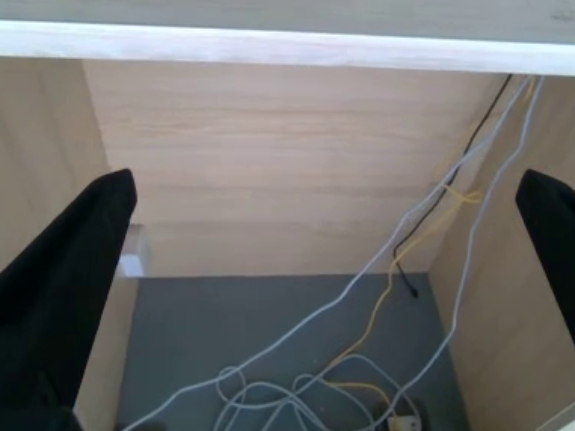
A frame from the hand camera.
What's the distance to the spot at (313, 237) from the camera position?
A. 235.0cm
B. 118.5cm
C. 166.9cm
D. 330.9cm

B.

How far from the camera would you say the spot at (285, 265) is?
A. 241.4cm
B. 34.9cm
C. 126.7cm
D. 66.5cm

C.

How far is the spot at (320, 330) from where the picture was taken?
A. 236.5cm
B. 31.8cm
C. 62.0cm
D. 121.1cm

D.

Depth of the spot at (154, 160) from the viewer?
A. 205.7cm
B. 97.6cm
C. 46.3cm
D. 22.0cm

B.

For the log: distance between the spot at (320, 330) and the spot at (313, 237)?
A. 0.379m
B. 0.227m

B.

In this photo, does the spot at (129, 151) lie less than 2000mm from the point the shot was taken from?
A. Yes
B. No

A.

